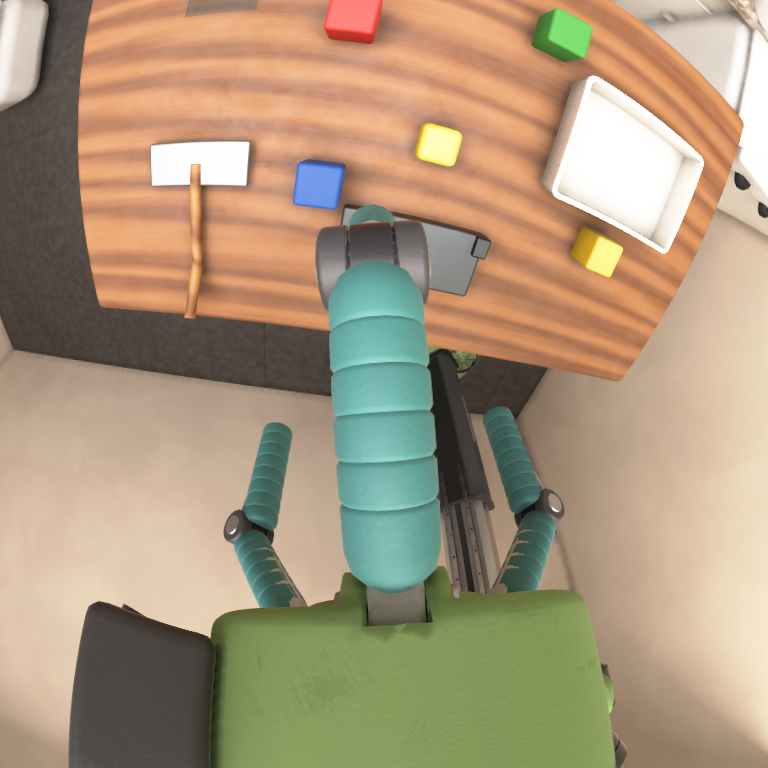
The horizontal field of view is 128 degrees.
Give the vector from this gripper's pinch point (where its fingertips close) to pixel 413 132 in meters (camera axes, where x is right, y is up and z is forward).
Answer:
(0.034, 0.281, 0.183)

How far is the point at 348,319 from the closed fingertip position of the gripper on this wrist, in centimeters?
9.0

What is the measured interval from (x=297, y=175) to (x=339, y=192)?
4.9 cm

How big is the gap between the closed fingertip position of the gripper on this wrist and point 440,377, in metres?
1.096

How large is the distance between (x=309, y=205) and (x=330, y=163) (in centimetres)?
5.4

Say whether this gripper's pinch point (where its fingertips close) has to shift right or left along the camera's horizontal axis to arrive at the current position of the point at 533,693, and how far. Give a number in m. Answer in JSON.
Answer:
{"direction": "right", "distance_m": 0.019}

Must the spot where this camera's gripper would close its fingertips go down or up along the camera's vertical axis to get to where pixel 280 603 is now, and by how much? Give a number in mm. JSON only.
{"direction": "down", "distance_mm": 67}

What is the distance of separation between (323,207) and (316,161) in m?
0.057

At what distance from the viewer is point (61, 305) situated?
4.146ft

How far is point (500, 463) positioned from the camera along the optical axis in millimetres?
129

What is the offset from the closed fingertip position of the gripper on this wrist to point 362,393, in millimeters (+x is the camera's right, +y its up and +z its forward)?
(-2, -5, -92)

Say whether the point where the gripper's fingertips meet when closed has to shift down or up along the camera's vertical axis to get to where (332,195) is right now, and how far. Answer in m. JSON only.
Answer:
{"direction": "up", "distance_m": 0.194}

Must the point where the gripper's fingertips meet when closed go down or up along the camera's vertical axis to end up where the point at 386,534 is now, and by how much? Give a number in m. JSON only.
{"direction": "down", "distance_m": 0.022}

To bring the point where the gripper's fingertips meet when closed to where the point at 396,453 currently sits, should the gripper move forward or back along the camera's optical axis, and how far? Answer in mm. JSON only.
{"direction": "back", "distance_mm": 93}

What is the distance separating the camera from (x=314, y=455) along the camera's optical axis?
148.2 centimetres

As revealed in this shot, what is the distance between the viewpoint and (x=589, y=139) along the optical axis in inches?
11.83

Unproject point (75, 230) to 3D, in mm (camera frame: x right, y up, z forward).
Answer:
(-1444, 719, 1026)

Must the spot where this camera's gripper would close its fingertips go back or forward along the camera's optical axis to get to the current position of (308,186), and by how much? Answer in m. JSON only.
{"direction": "forward", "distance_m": 0.180}

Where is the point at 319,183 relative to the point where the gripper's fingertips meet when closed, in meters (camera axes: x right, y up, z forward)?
(-0.067, 0.205, 0.179)

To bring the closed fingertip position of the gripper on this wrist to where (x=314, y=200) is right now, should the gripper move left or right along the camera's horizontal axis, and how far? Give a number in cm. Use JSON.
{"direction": "left", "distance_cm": 7.4}
